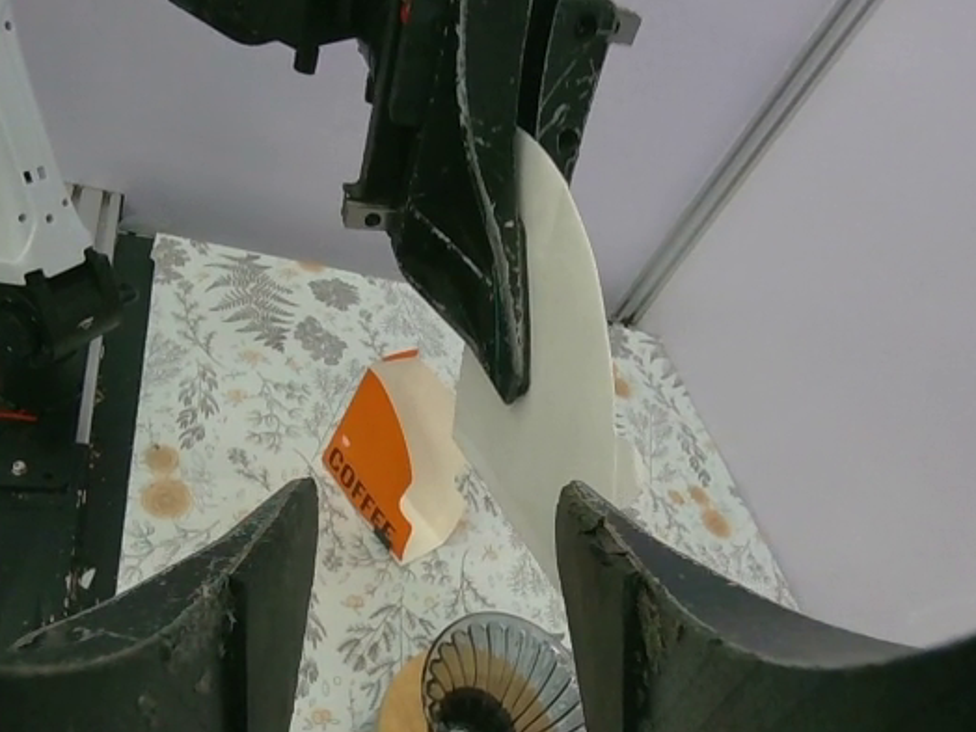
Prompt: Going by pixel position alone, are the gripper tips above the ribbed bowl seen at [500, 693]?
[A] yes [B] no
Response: [A] yes

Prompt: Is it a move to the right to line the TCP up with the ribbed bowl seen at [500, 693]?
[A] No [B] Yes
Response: [B] Yes

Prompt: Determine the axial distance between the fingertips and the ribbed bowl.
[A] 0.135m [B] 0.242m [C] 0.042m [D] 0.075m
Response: [D] 0.075m

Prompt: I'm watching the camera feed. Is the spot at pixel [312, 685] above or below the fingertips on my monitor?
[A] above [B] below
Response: [B] below

